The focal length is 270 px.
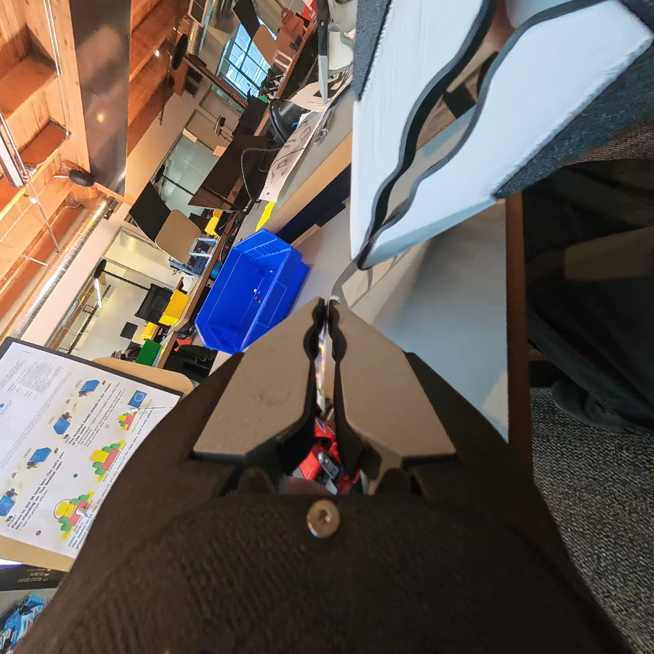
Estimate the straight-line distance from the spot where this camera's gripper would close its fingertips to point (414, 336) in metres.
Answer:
0.118

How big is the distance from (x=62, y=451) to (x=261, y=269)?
535 mm

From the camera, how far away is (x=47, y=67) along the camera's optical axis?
367.5 cm

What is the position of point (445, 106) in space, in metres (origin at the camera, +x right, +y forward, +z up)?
(0.157, 0.364, 0.293)

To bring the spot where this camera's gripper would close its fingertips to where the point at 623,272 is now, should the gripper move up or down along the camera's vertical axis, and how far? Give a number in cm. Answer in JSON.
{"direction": "up", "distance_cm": 2.9}

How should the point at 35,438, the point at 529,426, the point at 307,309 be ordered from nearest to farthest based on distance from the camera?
1. the point at 307,309
2. the point at 529,426
3. the point at 35,438

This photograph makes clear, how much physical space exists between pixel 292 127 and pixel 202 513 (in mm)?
825

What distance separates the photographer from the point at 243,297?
2.322 feet

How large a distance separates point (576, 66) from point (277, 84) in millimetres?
3775

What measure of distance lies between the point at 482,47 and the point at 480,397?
1.176 feet

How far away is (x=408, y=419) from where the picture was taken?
0.072 m

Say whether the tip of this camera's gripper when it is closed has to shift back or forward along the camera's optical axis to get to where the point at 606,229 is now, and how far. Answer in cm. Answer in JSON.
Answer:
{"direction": "forward", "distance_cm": 11.0}

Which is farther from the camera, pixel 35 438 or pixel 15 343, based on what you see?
pixel 15 343

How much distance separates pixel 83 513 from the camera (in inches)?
18.46

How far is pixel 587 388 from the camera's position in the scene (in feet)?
0.969

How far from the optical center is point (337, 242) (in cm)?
45.1

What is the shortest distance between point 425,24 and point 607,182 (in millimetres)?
324

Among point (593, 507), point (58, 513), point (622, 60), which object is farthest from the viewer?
point (593, 507)

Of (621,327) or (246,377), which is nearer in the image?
(246,377)

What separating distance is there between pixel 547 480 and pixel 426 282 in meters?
0.738

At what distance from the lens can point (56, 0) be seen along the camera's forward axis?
305.8 cm

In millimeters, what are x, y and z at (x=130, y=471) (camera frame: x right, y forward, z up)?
(-43, 60, -32)

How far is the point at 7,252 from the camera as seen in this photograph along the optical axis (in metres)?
4.814

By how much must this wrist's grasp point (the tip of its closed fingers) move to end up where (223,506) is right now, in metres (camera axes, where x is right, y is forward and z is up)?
(-0.019, -0.101, -0.049)

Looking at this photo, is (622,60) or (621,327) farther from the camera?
(621,327)

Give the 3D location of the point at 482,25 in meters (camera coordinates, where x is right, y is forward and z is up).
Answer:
(0.041, 0.072, 0.079)

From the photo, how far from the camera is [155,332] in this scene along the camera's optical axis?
3.691 m
